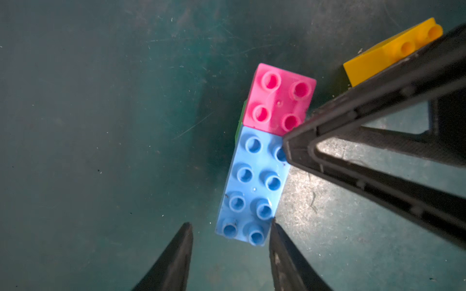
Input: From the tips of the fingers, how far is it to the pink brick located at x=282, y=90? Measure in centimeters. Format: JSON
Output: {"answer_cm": 8.3}
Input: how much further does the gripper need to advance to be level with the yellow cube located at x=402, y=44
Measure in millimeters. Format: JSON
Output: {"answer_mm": 49}
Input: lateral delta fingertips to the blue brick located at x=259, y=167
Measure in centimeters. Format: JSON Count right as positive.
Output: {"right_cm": 1.7}
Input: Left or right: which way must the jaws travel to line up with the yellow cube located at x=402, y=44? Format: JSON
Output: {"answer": "right"}
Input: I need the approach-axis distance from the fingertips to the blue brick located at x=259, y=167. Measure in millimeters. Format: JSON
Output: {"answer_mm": 17}
